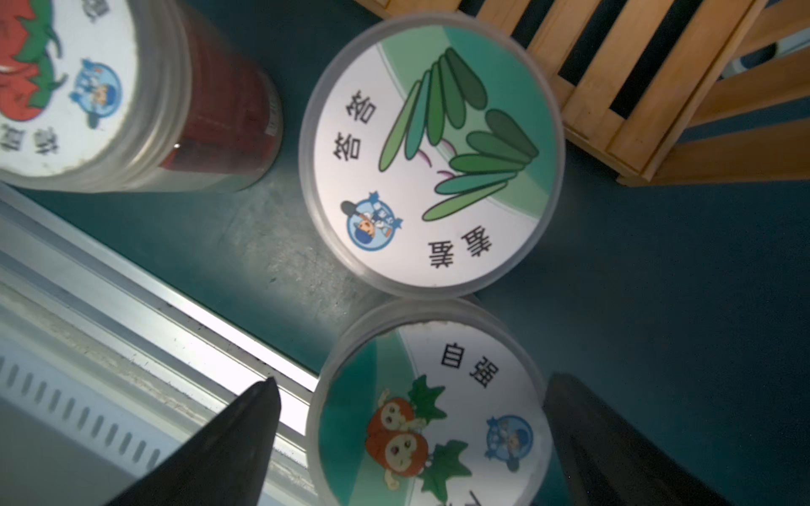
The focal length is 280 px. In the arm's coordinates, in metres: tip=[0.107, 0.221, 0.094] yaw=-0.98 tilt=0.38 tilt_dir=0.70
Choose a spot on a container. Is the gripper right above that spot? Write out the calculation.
Container: pixel (438, 421)
Where the gripper would land: (407, 399)
Offset right in the picture ≈ 0.010 m
Offset up in the picture ≈ -0.004 m
Picture right, in the arm's axes = (cos(yaw), sin(yaw)) = (cos(-0.98), sin(-0.98)) = (0.557, -0.830)
Picture up, in the arm's axes = (-sin(yaw), cos(yaw)) = (0.830, 0.557)
Move = offset right · picture right + offset up · picture up = 0.010 · (0.557, -0.830) + (-0.004) · (0.830, 0.557) = (0.002, -0.011) m
New position = tip + move = (0.107, 0.221) + (0.002, -0.011) = (0.109, 0.210) m
Length of the move = √(0.002² + (-0.011)²) = 0.011 m
Lined up (within 0.02 m)? 0.011 < 0.02, so yes
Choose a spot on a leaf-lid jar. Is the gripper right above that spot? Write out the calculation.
Leaf-lid jar: pixel (431, 153)
Where the gripper would land: (407, 399)
Offset right in the picture ≈ 0.007 m
Offset up in the picture ≈ 0.076 m
Picture right, in the arm's axes = (cos(yaw), sin(yaw)) = (cos(-0.98), sin(-0.98)) = (0.557, -0.830)
Picture up, in the arm's axes = (-sin(yaw), cos(yaw)) = (0.830, 0.557)
Move = offset right · picture right + offset up · picture up = 0.007 · (0.557, -0.830) + 0.076 · (0.830, 0.557) = (0.067, 0.037) m
New position = tip + move = (0.107, 0.221) + (0.067, 0.037) = (0.174, 0.258) m
Length of the move = √(0.067² + 0.037²) = 0.077 m
Lined up (within 0.02 m)? 0.077 ≥ 0.02, so no
